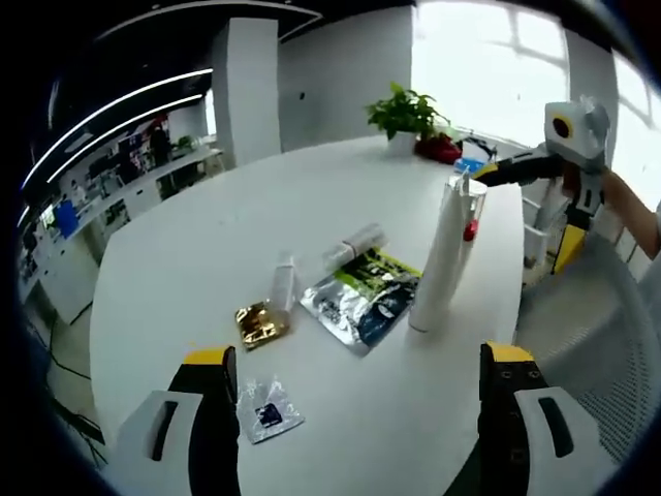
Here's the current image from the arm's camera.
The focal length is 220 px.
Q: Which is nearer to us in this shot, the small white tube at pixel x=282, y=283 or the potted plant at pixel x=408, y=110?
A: the small white tube
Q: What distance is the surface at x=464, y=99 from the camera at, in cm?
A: approximately 156.0cm
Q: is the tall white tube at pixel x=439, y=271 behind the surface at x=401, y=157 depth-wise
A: no
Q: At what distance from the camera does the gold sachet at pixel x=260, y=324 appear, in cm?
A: approximately 24.5cm
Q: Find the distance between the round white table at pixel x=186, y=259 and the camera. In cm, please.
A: approximately 34.9cm
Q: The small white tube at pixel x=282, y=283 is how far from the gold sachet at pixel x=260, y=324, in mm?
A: approximately 60mm
